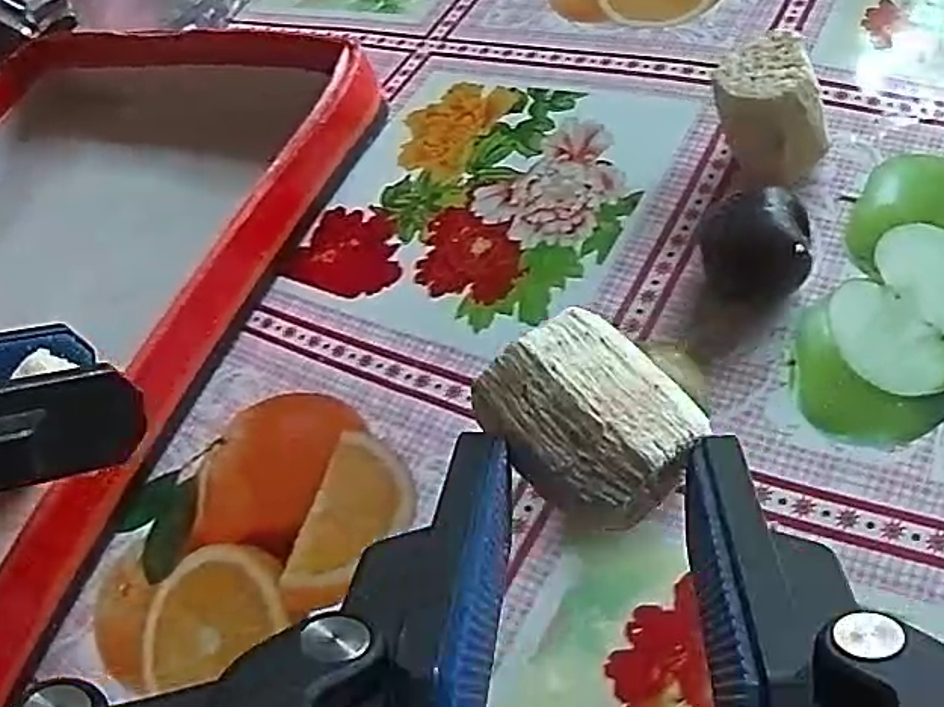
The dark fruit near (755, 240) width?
about 2.6 cm
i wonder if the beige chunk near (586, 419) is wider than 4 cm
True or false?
false
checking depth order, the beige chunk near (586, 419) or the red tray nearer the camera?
the beige chunk
